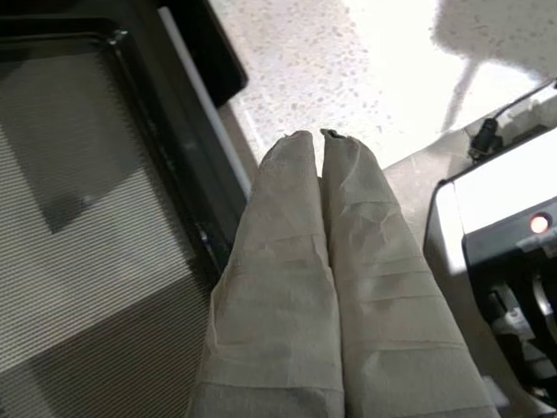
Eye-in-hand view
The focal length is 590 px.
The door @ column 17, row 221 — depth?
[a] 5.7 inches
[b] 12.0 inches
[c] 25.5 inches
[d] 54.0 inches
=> b
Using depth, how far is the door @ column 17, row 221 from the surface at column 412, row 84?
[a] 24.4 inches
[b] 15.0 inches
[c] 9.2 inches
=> c
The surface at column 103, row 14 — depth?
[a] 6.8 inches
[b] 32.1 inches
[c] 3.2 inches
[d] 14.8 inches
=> d
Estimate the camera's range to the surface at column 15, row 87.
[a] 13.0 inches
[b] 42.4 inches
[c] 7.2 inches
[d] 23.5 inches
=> a
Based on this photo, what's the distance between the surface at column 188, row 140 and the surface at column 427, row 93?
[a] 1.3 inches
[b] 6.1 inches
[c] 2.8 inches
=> b
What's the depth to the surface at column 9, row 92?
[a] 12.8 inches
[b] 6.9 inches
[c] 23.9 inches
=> a
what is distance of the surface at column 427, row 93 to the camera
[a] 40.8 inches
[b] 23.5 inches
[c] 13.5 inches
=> c
